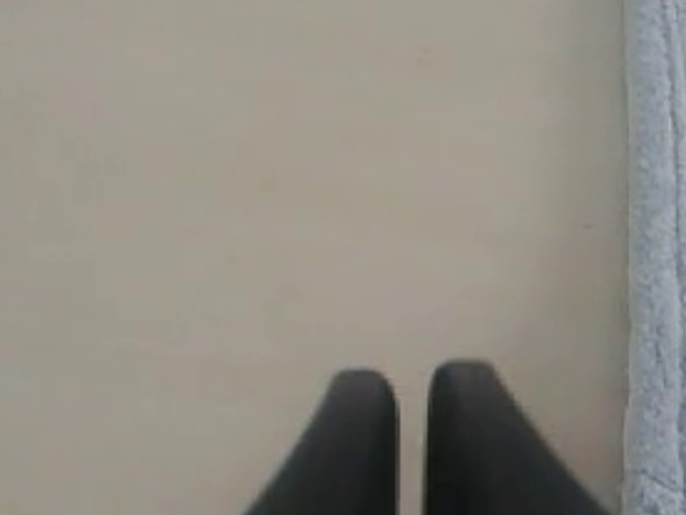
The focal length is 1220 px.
(1) I'd like the distance from the camera to the point at (510,357). Round it.
Solution: 37 cm
(2) Of the point at (217,33) and the point at (103,466), which has the smaller depth?
Solution: the point at (103,466)
(3) Estimate the distance between the camera and the point at (560,36). Round it.
Solution: 53 cm
(4) Which is nearer in depth, the point at (132,366) or the point at (503,160)?
Solution: the point at (132,366)
(5) How far into the scene is the point at (309,135), counting from the camera? Round it.
Solution: 46 cm
(6) Estimate, in the real 3D scene, the distance from the point at (103,466) to the point at (217,33). Round it.
Solution: 24 cm
